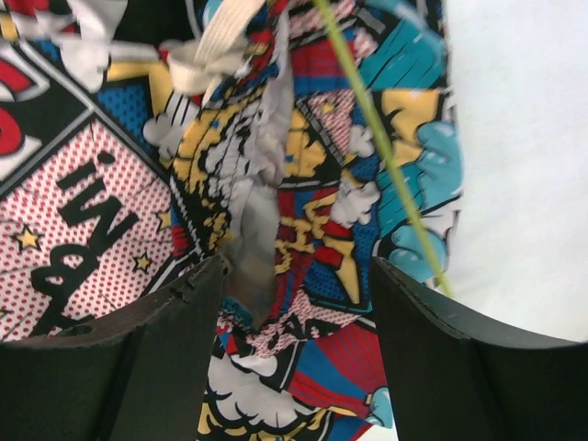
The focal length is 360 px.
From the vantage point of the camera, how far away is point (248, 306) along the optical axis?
0.223 metres

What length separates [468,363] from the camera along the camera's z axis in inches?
2.47

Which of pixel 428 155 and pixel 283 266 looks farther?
pixel 428 155

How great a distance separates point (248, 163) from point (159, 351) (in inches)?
5.61

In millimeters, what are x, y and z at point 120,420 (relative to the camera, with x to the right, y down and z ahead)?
(-35, 39, 70)

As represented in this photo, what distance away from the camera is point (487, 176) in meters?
0.288

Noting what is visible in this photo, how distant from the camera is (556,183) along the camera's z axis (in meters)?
0.304

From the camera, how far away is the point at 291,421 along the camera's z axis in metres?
0.257

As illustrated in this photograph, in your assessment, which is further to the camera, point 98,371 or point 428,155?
point 428,155

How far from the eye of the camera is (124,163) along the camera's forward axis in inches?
7.88

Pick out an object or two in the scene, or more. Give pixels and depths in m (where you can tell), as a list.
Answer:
- thin hanger wire (386, 156)
- shorts (92, 202): 0.202 m

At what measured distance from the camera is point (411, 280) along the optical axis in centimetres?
11.3

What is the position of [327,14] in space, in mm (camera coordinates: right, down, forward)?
(18, -127, 216)

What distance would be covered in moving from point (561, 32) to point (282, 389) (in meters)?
0.352

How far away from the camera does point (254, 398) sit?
0.823 feet

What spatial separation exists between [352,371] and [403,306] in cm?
17.4

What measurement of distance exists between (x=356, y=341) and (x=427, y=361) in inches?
6.98
